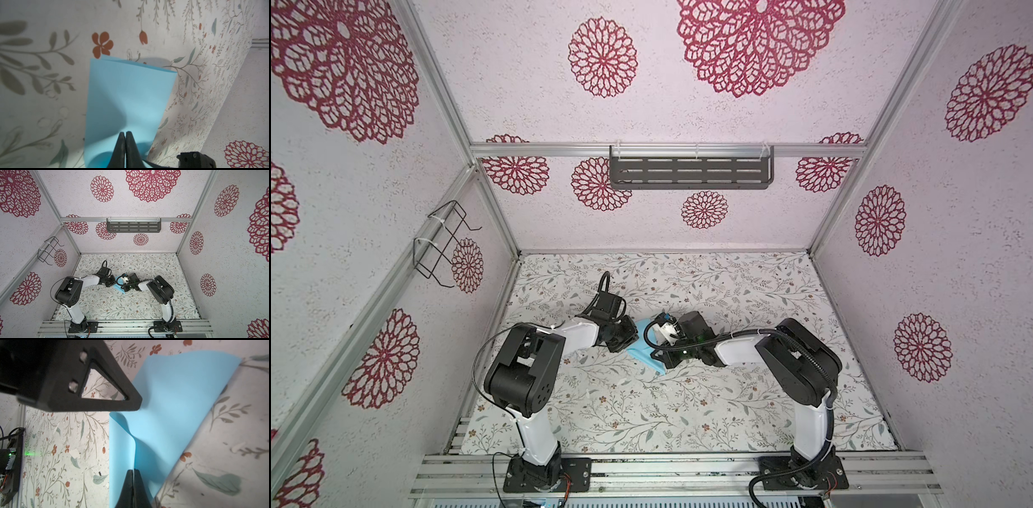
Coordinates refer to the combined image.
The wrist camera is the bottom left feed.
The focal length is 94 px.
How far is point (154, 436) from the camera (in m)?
0.10
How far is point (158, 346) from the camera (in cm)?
12.9
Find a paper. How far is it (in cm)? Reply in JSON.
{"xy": [174, 398], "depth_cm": 10.0}
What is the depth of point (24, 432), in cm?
30.6
